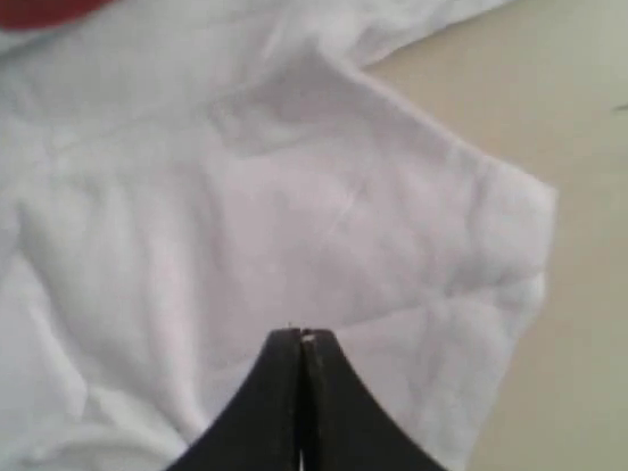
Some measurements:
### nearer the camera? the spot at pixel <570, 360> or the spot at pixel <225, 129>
the spot at pixel <225, 129>

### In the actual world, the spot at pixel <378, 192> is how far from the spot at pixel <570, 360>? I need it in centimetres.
about 10.1 cm

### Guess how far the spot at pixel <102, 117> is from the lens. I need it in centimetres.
about 17.9 cm

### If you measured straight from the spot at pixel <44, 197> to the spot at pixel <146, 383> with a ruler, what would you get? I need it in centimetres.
about 6.9 cm

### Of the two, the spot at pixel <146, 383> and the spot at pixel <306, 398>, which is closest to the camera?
the spot at pixel <306, 398>

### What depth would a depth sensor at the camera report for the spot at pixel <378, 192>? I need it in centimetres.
about 20.1 cm

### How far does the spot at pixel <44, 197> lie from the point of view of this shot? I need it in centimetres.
about 17.9 cm

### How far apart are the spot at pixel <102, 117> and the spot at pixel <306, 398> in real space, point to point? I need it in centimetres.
about 12.5 cm

